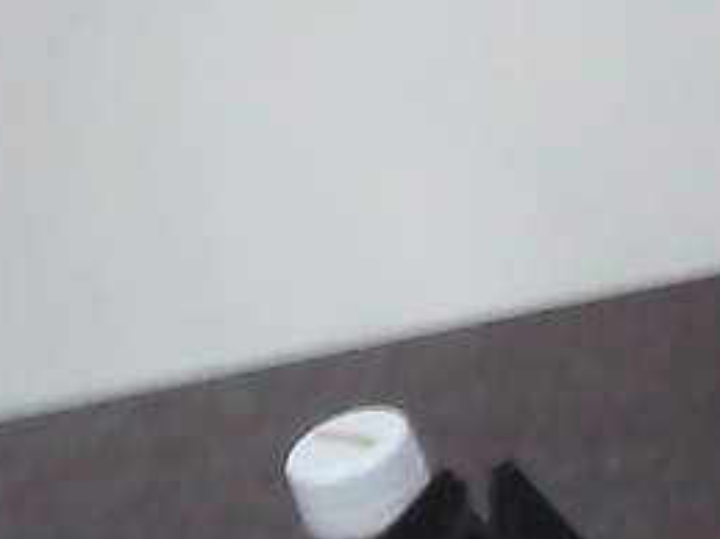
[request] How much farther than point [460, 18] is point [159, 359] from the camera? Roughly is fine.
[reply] Roughly 14 cm.
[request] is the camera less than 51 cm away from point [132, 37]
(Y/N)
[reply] N.
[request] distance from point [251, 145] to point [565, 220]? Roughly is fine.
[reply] Roughly 20 cm.
